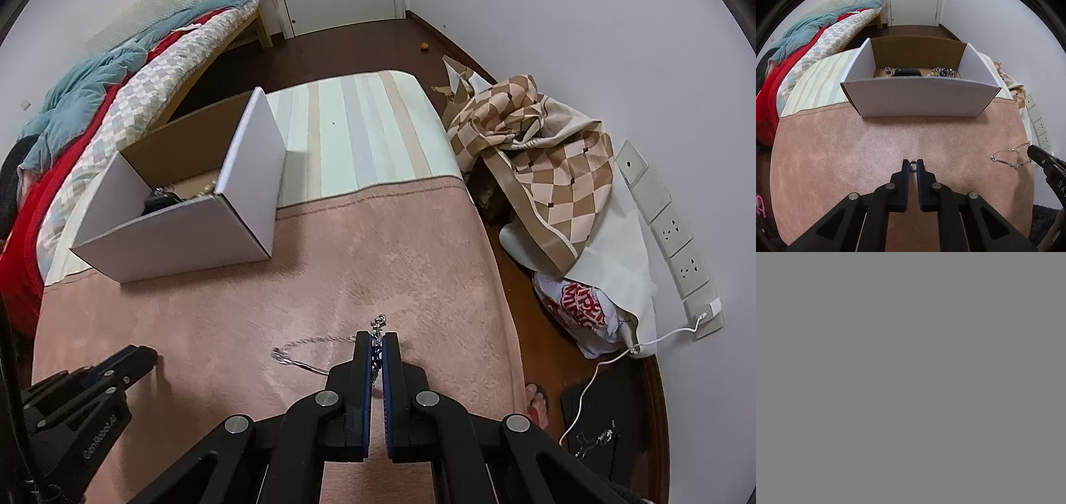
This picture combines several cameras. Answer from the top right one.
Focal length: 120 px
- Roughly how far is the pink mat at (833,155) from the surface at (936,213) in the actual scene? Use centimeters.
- 15.2 cm
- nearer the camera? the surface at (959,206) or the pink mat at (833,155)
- The surface at (959,206)
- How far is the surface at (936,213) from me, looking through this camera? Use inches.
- 4.4 in
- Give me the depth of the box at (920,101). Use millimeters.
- 132 mm
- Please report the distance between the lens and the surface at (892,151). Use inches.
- 5.6 in
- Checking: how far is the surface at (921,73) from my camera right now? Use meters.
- 0.202 m
